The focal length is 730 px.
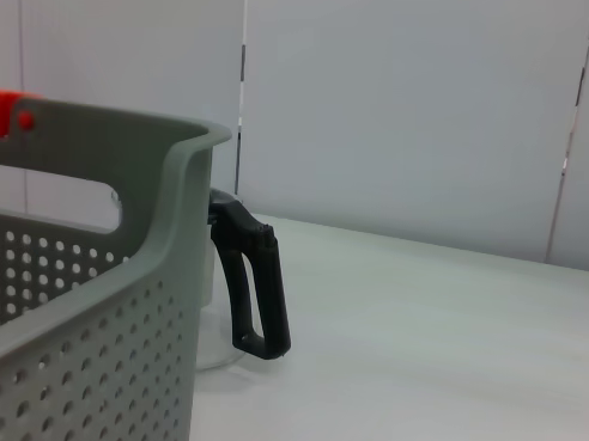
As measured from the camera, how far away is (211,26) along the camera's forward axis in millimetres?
871

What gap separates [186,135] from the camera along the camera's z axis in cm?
33.8

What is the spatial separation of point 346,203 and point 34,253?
1.831 ft

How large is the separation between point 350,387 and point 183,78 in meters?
0.513

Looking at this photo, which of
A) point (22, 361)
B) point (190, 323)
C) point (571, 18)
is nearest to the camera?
point (22, 361)

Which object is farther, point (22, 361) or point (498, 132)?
point (498, 132)

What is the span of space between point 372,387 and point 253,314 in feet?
0.338

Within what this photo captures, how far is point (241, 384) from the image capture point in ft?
1.651

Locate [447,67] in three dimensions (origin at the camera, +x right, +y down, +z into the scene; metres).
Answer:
(0.172, -0.173, 0.829)

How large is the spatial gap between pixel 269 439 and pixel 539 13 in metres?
0.568

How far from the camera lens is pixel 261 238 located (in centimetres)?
47.5

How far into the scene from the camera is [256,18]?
0.880m

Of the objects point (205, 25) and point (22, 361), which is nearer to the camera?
point (22, 361)

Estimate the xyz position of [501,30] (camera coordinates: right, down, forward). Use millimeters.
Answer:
(225, -207, 803)

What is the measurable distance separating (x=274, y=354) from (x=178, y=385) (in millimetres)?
181

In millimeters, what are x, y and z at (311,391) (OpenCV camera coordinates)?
(12, 119, 502)

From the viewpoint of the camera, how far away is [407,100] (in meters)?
0.852

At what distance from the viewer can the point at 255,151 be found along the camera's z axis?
925 millimetres

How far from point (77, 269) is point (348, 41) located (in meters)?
0.556

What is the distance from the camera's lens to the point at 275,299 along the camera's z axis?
488mm

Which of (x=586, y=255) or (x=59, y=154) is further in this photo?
(x=586, y=255)

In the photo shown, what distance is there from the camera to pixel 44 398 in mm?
216

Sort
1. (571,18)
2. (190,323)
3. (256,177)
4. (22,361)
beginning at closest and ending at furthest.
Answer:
1. (22,361)
2. (190,323)
3. (571,18)
4. (256,177)
